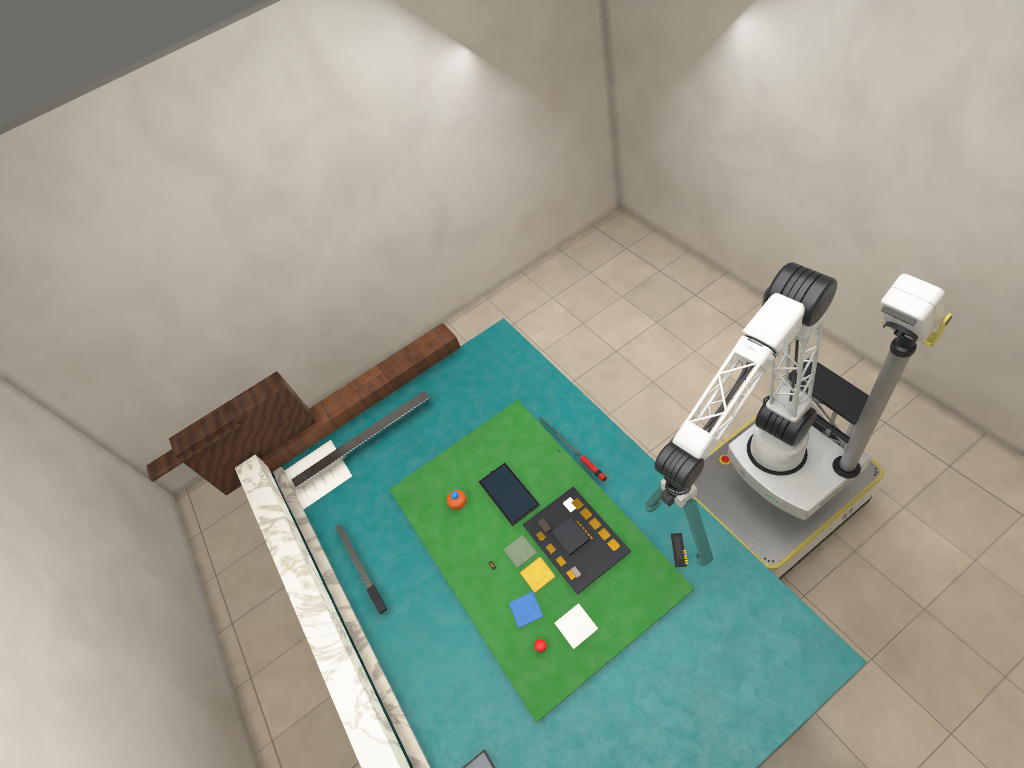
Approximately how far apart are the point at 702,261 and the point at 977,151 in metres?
1.669

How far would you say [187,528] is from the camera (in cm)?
326.0

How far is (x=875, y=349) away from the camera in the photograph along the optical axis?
9.568 feet

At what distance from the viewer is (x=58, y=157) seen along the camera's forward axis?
220.6 cm

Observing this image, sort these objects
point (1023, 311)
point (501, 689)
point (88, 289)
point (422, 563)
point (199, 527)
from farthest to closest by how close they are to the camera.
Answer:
1. point (199, 527)
2. point (88, 289)
3. point (1023, 311)
4. point (422, 563)
5. point (501, 689)

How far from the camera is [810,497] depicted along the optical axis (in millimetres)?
2091

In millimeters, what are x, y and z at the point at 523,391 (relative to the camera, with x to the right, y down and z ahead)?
(46, 30, 2387)

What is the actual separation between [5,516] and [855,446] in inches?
112.44

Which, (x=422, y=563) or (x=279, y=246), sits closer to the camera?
(x=422, y=563)

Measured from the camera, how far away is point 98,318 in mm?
2619

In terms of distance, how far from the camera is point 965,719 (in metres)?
2.079

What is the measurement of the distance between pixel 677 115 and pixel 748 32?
0.648 metres

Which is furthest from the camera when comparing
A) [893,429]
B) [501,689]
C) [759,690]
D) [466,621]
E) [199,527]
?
[199,527]

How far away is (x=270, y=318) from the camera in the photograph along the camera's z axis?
3.095 meters

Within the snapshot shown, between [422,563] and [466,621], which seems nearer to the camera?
[466,621]

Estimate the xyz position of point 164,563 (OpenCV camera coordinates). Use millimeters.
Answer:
(-1639, 847, 2821)

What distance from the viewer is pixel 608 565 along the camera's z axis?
74.27 inches

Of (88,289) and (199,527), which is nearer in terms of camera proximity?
(88,289)

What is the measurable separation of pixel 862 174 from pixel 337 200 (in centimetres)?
232.8

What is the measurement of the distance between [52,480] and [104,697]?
0.964 metres

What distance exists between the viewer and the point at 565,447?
219.3cm

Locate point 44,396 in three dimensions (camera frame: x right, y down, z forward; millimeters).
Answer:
(-2100, 56, 2686)

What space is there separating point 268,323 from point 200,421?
1008 mm
